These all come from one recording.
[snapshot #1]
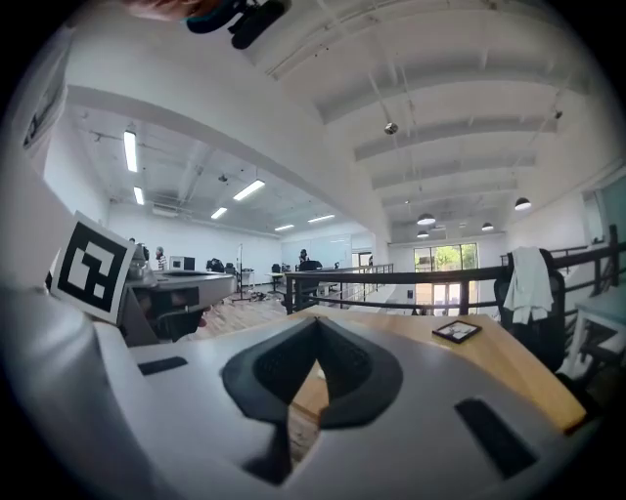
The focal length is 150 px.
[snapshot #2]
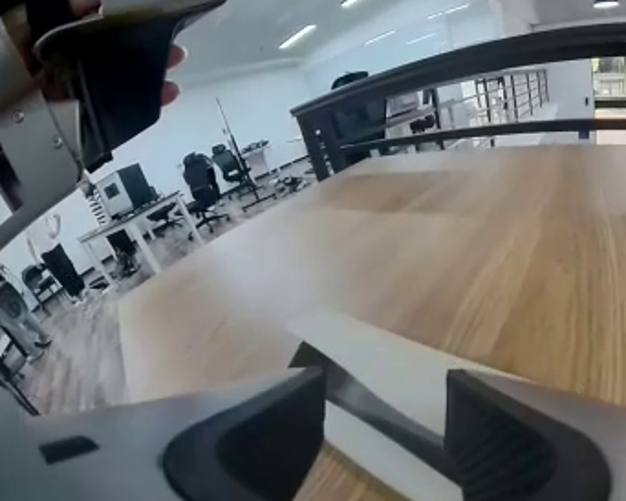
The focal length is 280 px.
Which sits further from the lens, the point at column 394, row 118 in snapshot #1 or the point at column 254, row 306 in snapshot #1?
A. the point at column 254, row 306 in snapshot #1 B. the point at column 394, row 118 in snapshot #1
A.
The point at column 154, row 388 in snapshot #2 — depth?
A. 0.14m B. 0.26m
B.
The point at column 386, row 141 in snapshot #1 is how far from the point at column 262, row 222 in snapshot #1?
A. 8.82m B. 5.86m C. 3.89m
B.
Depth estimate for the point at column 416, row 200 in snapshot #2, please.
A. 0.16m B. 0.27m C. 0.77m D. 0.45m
D.
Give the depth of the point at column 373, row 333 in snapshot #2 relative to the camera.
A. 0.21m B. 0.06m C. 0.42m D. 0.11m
A.
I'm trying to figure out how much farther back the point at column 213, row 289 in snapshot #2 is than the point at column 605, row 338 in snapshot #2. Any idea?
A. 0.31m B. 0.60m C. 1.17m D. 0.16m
A.
